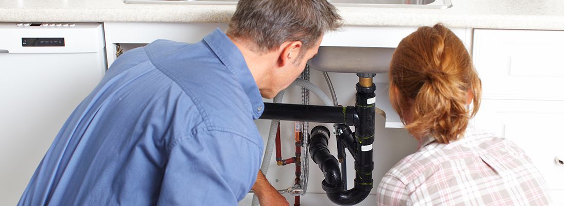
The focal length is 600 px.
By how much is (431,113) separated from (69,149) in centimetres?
61

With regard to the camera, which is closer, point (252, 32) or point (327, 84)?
point (252, 32)

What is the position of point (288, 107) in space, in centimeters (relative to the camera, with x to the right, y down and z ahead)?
(2, 1, 160)

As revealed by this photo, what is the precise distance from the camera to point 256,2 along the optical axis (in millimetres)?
1108

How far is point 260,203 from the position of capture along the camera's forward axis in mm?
1543

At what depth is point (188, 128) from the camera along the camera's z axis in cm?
89

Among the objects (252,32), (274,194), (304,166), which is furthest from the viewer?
(304,166)

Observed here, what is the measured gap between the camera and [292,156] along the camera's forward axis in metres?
2.12

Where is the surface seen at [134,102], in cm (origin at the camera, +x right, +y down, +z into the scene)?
(-23, 0, 96)

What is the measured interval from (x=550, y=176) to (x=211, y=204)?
1166mm

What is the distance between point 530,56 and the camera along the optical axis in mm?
1552

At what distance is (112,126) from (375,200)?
1.42m

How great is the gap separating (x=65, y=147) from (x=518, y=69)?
113cm

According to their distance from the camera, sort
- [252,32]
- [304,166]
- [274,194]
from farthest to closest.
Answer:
[304,166], [274,194], [252,32]

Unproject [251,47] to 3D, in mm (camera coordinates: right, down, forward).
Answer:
(-56, -100, 1093)

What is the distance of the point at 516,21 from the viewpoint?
1.51m

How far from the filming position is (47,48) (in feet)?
5.14

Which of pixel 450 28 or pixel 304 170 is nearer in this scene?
pixel 450 28

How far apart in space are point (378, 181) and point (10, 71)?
1.28m

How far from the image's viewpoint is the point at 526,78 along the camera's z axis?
1.58 metres

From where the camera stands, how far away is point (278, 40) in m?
1.09

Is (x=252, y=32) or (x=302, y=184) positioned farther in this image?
(x=302, y=184)

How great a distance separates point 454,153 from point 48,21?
43.2 inches
